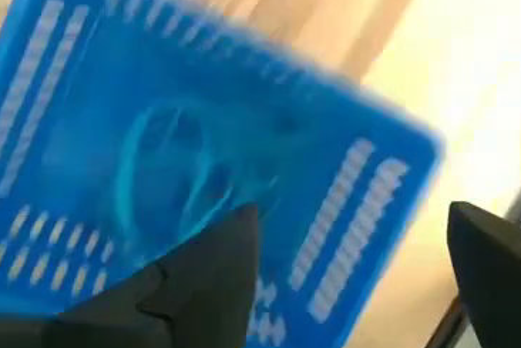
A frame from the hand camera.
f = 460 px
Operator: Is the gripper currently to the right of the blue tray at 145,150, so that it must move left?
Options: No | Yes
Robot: Yes
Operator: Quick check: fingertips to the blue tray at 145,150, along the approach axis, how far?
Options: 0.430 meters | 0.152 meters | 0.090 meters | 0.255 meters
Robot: 0.090 meters
